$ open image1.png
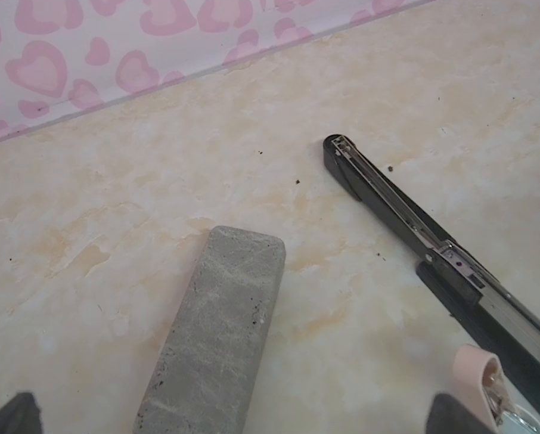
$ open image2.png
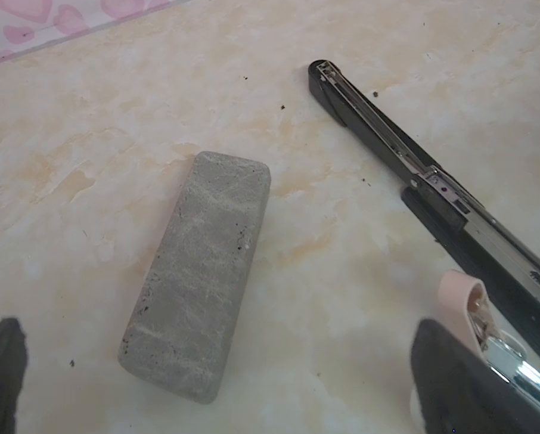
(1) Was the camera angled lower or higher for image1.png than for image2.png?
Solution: higher
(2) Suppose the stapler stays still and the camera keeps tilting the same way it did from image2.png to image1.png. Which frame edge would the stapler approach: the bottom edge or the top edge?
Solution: the bottom edge
